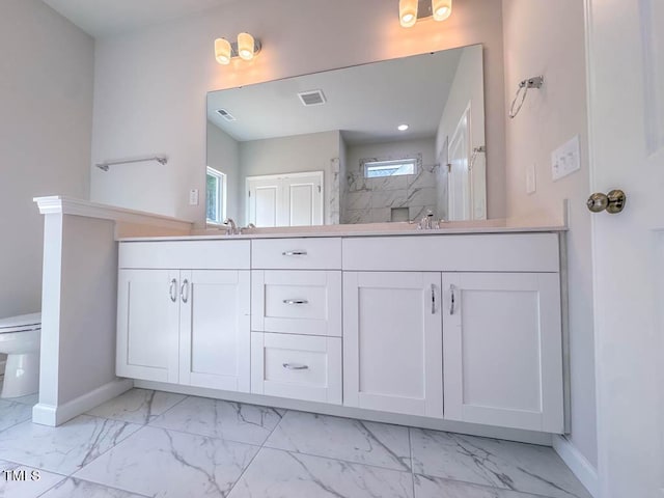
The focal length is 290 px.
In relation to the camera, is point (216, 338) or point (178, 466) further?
point (216, 338)

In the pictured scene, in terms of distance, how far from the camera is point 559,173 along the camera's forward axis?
3.50ft

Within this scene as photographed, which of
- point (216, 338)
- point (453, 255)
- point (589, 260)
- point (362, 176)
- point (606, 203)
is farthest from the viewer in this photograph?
point (362, 176)

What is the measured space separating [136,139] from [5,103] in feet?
2.36

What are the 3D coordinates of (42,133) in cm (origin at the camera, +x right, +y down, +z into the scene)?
(-211, -84, 208)

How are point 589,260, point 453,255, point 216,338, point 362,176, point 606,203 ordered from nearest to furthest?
point 606,203 → point 589,260 → point 453,255 → point 216,338 → point 362,176

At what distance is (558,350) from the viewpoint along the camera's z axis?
3.49 ft

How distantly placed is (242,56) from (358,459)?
239 centimetres

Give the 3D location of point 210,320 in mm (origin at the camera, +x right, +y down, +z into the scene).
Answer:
(-616, 359, 1444)

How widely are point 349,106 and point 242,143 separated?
30.7 inches

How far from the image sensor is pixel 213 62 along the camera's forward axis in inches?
82.1

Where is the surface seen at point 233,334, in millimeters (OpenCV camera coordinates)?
(-482, 420, 1404)

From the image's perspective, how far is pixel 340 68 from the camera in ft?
5.91

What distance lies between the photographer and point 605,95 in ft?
2.38

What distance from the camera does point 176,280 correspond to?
4.91 feet

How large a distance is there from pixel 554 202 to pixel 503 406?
81 centimetres

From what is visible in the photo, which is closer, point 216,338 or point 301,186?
point 216,338

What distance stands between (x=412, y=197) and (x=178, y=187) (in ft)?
5.53

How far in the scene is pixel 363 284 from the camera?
125 cm

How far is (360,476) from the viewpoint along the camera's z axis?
100 centimetres

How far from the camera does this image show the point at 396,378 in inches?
47.4

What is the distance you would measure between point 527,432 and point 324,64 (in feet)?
7.30

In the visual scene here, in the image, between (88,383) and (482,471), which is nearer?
(482,471)
